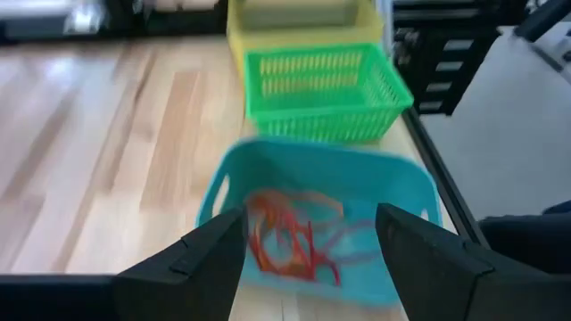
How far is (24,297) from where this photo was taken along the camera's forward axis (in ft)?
0.115

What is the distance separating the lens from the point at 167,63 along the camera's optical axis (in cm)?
40.0

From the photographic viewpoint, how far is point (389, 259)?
0.313 feet

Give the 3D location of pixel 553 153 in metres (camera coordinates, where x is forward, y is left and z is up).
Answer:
(1.391, -1.292, 0.046)

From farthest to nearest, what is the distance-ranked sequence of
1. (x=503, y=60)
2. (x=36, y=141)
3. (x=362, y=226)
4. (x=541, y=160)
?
(x=503, y=60) > (x=541, y=160) > (x=36, y=141) > (x=362, y=226)

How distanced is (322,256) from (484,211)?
1.249m

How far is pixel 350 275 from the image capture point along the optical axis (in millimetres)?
215

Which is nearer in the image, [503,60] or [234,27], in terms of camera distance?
[234,27]

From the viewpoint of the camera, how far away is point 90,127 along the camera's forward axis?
322 mm

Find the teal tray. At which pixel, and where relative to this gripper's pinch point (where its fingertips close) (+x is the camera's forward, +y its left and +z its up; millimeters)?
[410, 182], offset (105, -81, 5)

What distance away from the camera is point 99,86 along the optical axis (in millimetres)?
369

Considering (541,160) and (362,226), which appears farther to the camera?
(541,160)

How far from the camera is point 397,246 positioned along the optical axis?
0.297 feet

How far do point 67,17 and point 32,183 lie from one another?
0.313m

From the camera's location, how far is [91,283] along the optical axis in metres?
0.035

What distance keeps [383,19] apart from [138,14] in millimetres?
352

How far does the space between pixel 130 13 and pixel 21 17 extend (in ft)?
0.593

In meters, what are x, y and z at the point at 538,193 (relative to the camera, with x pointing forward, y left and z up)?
(1.244, -1.089, -0.130)
